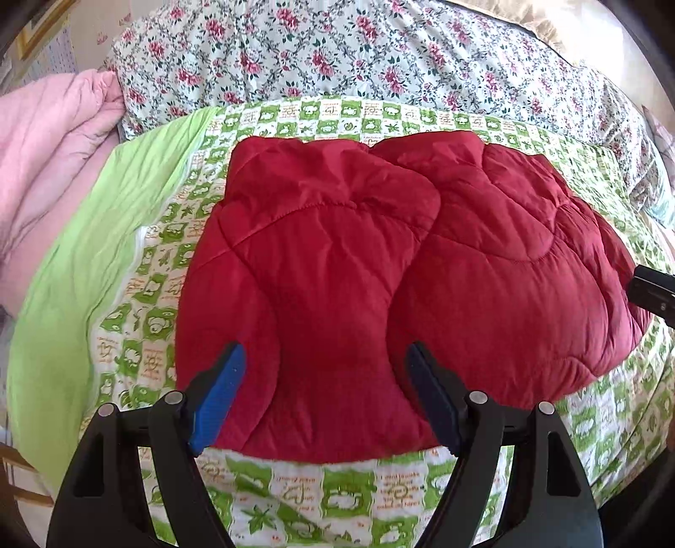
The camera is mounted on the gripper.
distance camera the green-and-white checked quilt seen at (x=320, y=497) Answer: Its depth is about 0.144 m.
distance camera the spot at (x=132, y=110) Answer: Its depth is about 0.386 m.
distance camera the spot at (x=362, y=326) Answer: Its depth is about 0.138 m.
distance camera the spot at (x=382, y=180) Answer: Its depth is about 0.208 m.
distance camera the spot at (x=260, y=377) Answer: Its depth is about 0.133 m.
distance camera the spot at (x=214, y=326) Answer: Its depth is about 0.151 m.
